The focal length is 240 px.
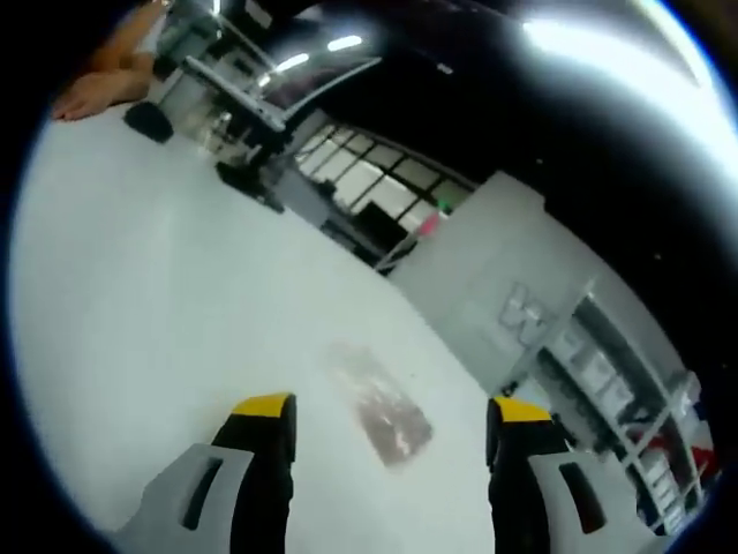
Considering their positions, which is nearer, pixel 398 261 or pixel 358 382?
pixel 358 382

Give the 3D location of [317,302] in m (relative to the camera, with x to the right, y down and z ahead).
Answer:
(-0.090, 0.025, 0.326)

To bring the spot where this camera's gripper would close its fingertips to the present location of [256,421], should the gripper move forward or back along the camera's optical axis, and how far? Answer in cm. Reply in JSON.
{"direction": "back", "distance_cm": 5.6}

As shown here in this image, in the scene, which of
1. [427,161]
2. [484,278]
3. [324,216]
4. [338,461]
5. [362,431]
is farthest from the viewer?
[427,161]

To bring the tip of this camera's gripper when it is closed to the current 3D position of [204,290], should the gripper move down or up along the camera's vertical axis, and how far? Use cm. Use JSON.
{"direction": "up", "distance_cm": 5.1}

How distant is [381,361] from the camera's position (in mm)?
334

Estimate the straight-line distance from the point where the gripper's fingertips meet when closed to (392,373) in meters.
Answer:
0.214

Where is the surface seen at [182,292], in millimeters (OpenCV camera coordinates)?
(-148, 6, 134)

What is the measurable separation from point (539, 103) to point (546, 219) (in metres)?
1.388

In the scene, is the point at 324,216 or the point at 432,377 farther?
the point at 324,216

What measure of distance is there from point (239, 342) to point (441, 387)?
0.394 metres

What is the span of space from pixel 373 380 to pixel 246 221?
0.293 meters

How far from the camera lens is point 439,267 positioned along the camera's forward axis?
277.5 cm

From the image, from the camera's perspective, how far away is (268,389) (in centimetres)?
14.4

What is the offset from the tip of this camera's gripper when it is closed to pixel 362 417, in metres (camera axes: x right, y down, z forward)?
(-0.030, 0.066, 0.072)

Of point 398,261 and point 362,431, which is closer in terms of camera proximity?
point 362,431

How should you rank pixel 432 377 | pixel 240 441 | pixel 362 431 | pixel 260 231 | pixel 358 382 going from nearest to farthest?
pixel 240 441 < pixel 362 431 < pixel 358 382 < pixel 260 231 < pixel 432 377

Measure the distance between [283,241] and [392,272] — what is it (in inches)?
102.75

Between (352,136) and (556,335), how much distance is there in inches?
209.61

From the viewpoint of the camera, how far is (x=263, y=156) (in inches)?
20.18

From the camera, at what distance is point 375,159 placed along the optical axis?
4348 millimetres

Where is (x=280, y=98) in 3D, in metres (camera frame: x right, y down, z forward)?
(-0.216, -0.391, 0.367)

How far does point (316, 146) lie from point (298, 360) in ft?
19.199

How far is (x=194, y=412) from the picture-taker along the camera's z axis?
0.084 m

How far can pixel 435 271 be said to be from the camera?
2783 mm

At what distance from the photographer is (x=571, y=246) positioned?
2.158 metres

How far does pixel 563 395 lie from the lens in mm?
1633
